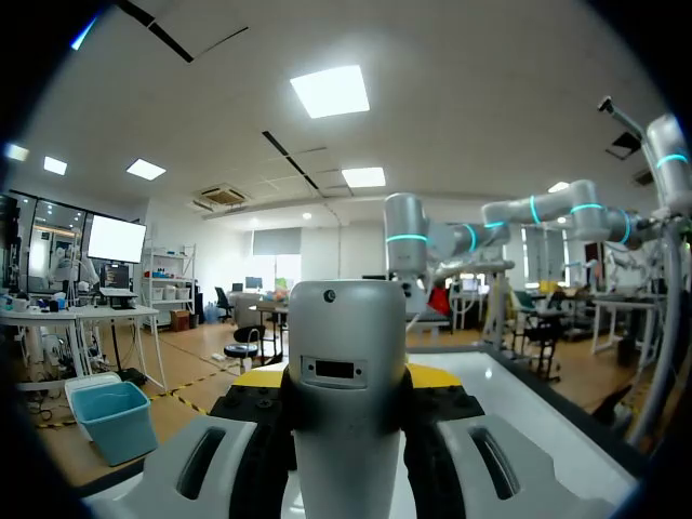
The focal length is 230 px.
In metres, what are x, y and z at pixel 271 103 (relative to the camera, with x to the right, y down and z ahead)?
(-0.749, -1.547, 1.657)

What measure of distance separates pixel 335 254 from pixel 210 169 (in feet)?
10.888

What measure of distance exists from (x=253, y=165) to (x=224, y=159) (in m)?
0.449

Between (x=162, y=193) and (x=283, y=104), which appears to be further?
(x=162, y=193)

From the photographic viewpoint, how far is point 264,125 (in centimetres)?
198.4

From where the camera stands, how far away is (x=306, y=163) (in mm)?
2924

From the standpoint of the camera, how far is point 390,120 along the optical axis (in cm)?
200.8

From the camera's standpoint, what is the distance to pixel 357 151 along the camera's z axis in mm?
2658

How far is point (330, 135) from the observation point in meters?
2.291

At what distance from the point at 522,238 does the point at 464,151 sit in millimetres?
3727

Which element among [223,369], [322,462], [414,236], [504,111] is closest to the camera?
[322,462]

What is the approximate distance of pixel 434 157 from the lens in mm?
2650

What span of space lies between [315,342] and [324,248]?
529.7 centimetres

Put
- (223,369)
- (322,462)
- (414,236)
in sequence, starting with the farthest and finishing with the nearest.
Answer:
(223,369) → (414,236) → (322,462)

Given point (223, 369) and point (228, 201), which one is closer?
point (223, 369)

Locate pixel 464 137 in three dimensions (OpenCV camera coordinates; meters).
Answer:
(1.317, -1.512, 2.127)

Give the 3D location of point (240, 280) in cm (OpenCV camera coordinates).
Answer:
(-297.4, 35.7, 564.3)

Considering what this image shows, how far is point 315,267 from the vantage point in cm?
530.5

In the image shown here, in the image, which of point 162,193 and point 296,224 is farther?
point 296,224

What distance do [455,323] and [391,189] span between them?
2867 mm

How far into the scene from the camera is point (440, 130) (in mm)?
2066

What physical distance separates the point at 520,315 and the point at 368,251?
3584 mm

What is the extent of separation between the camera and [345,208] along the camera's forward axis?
446.6cm
